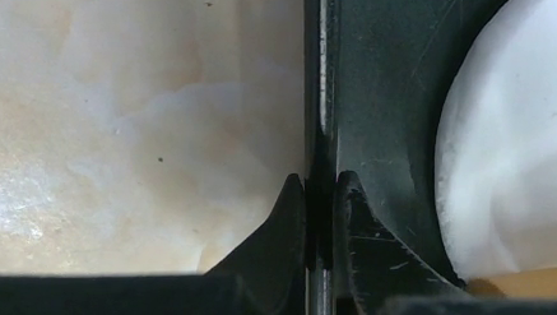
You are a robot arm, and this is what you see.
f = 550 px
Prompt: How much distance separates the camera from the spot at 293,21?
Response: Depth: 5.3 in.

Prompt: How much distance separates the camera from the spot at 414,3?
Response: Depth: 5.5 in.

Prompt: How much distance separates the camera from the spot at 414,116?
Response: Depth: 6.2 in.

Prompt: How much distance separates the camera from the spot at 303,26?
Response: Depth: 5.3 in.

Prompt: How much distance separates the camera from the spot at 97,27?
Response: Depth: 4.8 in.

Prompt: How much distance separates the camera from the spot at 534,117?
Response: Depth: 6.2 in.

